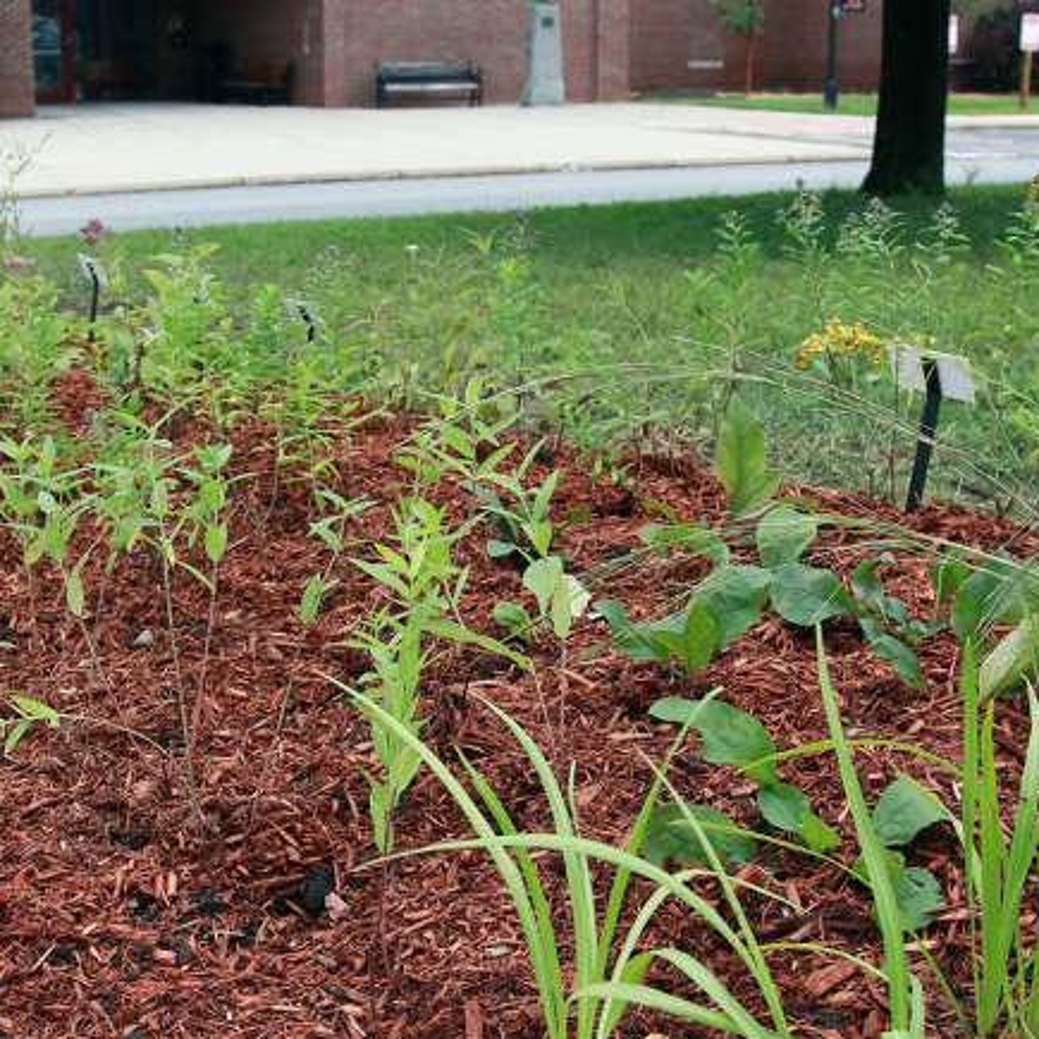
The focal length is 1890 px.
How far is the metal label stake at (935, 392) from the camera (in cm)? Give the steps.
Edge pixels: (906, 344), (918, 510)
Real span ~ 36.6 cm
Apparent span = sqrt((918 - 906)**2 + (510 - 344)**2) = 166 px
Depth = focal length * real span / apparent span = 1890 * 36.6 / 166 = 416.7 cm
